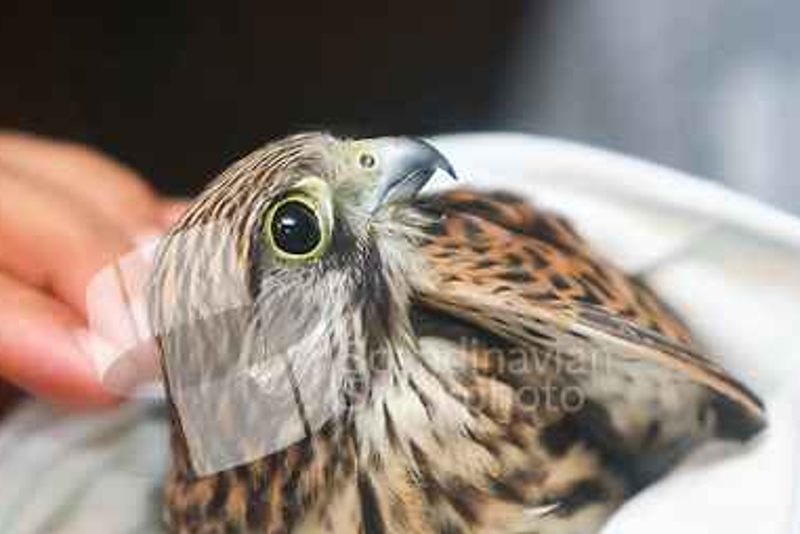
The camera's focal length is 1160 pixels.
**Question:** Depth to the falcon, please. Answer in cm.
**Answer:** The falcon sits 19.8 centimetres from the camera.

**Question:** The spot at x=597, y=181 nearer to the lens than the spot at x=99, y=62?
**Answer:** No.

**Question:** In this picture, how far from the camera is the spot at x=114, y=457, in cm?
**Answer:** Seen from the camera, the spot at x=114, y=457 lies at a depth of 22.3 centimetres.

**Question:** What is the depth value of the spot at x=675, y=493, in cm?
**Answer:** From where the picture was taken, the spot at x=675, y=493 is about 21.9 centimetres away.

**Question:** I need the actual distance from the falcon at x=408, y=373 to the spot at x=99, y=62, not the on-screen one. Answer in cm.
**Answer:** A string stretched from the falcon at x=408, y=373 to the spot at x=99, y=62 would measure 7.9 centimetres.

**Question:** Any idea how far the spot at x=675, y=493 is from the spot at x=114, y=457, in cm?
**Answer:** The vector from the spot at x=675, y=493 to the spot at x=114, y=457 has a length of 10.7 centimetres.

